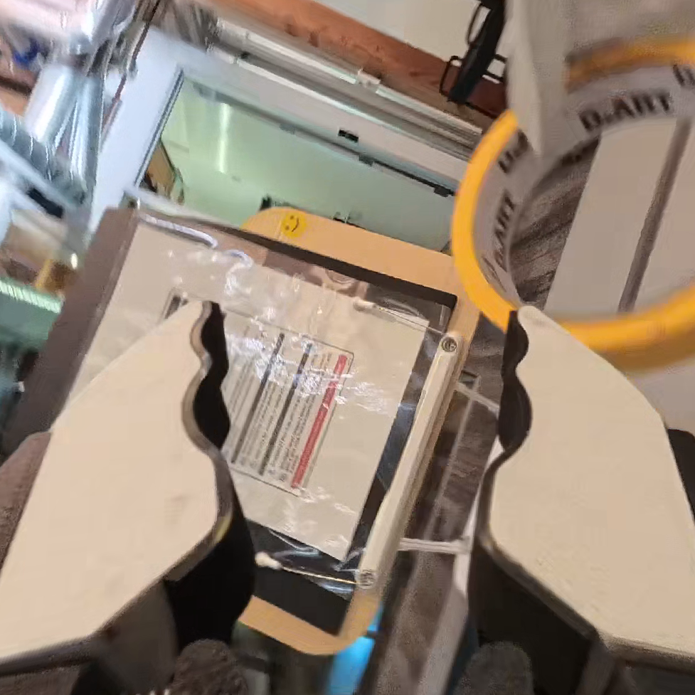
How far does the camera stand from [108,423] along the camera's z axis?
91 millimetres

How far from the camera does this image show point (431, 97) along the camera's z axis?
3000 millimetres

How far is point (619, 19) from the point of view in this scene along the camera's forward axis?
15.1 centimetres

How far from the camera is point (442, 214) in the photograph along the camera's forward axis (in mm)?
4624

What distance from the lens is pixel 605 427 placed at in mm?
89

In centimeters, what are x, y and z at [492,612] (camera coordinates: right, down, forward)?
(1.9, 3.4, 7.3)

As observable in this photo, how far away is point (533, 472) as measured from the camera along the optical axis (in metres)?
0.082

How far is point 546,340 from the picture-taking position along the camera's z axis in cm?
11.1

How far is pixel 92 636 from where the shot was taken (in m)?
0.062

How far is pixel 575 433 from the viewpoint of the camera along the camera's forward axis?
0.290ft
